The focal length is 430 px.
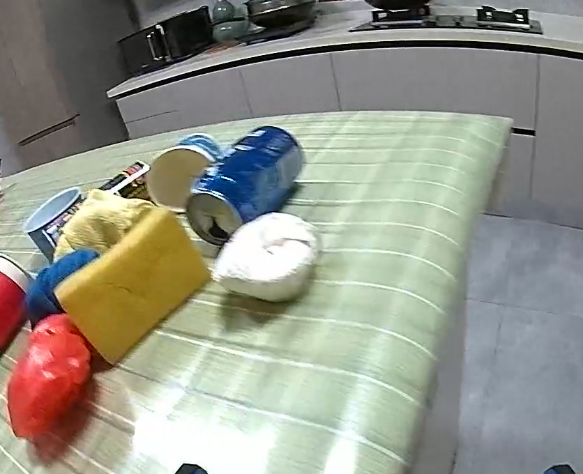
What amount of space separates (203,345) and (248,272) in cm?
5.5

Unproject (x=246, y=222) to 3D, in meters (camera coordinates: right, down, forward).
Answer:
(-0.034, -0.012, 0.328)

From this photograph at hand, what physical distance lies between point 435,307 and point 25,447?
11.74 inches

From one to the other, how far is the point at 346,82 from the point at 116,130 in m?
1.461

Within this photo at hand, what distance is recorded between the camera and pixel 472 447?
0.933 metres

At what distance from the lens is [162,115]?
217.4cm

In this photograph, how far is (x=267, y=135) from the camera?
1.209 feet

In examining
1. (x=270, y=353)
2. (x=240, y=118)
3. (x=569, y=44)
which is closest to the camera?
(x=270, y=353)

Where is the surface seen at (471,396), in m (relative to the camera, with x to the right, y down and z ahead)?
(0.505, 0.439, 1.060)

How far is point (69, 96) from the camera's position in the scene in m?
2.078

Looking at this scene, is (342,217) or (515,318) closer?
(342,217)

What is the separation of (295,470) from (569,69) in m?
1.557

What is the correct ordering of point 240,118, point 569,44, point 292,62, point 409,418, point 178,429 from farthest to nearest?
point 240,118, point 292,62, point 569,44, point 178,429, point 409,418

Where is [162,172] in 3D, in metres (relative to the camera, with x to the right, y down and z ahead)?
(-0.128, -0.068, 0.411)

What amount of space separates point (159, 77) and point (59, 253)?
6.346 ft

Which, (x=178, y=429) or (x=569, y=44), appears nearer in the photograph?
(x=178, y=429)

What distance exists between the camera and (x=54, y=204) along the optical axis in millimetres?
477

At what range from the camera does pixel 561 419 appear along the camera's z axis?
910 mm

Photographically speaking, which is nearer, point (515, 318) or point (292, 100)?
point (515, 318)

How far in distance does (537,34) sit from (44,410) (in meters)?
1.654

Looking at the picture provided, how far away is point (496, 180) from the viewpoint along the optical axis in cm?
40.1

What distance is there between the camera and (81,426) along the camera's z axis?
0.235 metres

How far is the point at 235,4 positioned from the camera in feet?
7.170
